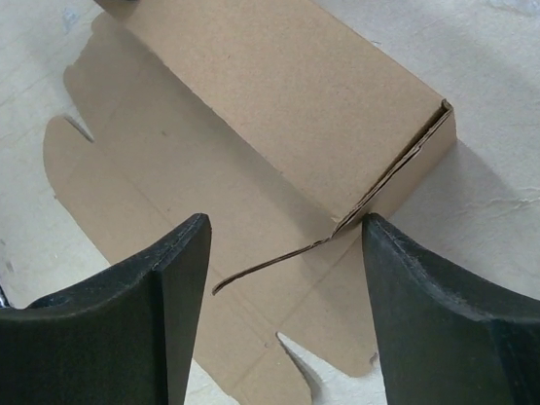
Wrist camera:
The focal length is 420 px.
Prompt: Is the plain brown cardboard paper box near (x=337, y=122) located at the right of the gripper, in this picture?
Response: Yes.

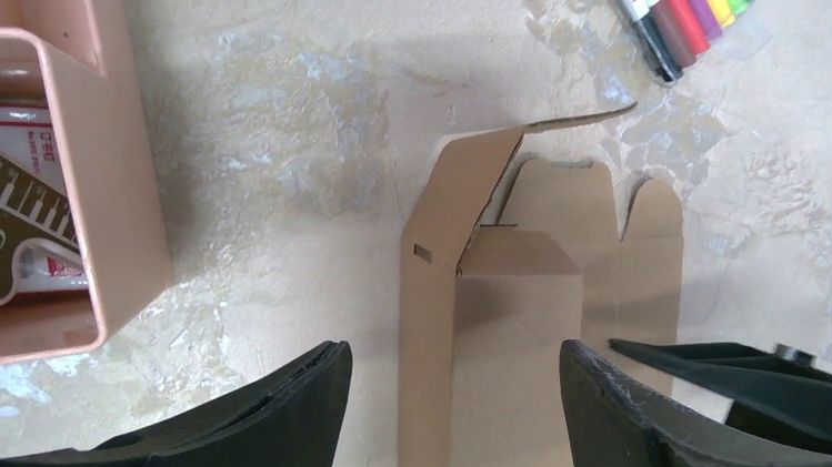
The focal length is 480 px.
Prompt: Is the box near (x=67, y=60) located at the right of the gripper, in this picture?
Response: No.

